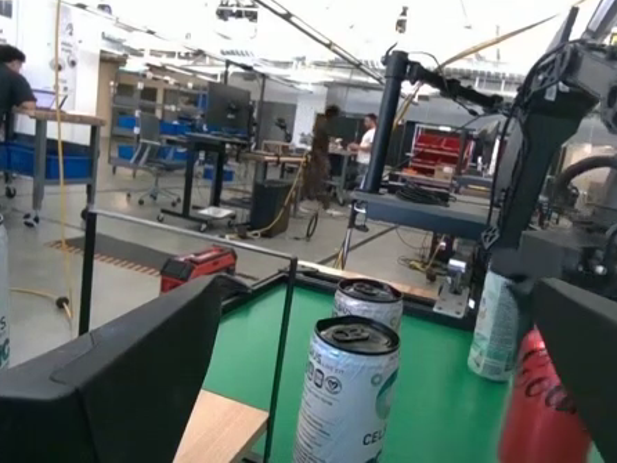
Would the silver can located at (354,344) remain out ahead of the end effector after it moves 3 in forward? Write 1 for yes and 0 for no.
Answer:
1
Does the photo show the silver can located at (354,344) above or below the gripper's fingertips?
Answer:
below
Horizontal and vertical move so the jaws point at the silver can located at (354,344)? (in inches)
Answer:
0.0 to the left, 4.1 down
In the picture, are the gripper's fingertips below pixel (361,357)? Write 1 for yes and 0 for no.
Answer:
0
